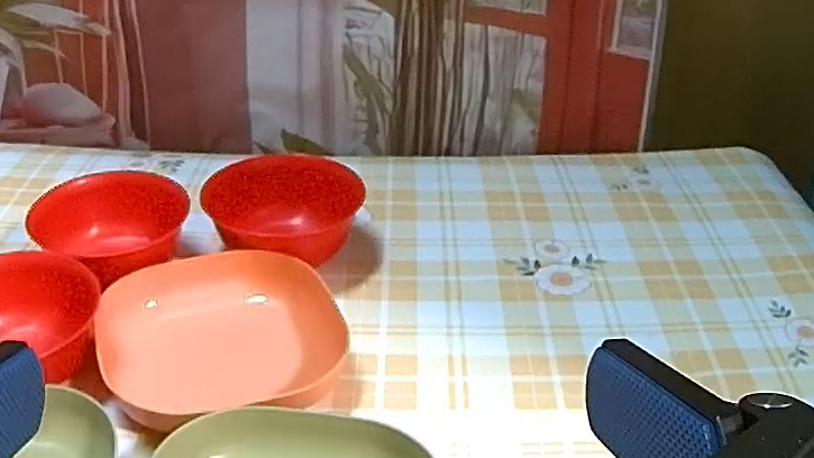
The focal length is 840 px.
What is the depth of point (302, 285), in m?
0.546
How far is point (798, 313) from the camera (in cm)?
51.6
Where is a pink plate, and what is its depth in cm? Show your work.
Pixel: (222, 337)
Edges: (97, 353), (342, 314)
Span in the image = sqrt((342 - 97)^2 + (353 - 314)^2) = 248 px
Physical span ≈ 15.2 cm
Distance from the camera = focal length * physical span / span in the image = 840 * 15.2 / 248 = 51.5 cm
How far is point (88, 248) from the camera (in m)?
0.612
